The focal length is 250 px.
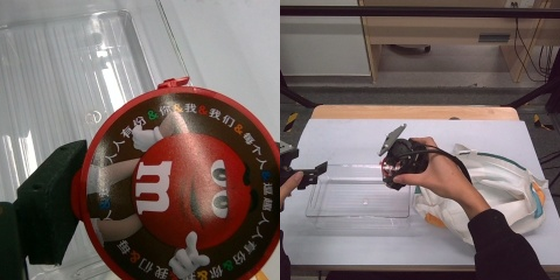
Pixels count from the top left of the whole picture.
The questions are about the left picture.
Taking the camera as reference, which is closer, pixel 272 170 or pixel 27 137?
pixel 272 170

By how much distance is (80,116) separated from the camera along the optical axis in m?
0.260

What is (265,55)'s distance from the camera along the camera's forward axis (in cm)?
31.6

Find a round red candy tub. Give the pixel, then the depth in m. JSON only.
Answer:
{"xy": [186, 188], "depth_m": 0.074}

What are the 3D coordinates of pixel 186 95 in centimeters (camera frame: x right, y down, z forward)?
(1.4, -1.3, 7.5)

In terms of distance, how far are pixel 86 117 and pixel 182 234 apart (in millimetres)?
204

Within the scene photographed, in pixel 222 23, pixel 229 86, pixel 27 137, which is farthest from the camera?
pixel 222 23

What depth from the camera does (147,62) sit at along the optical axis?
289mm

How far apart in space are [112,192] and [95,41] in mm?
252

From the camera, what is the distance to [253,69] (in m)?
0.307

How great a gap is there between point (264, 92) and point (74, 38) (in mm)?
231

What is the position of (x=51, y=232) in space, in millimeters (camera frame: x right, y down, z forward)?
(-23, 25, 68)

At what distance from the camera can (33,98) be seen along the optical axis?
10.21 inches

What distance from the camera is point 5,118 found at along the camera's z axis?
25.0 cm

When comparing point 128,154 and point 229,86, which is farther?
point 229,86

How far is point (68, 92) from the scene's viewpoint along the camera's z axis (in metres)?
0.266

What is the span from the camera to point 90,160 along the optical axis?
7.5cm

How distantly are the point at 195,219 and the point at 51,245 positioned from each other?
0.041m
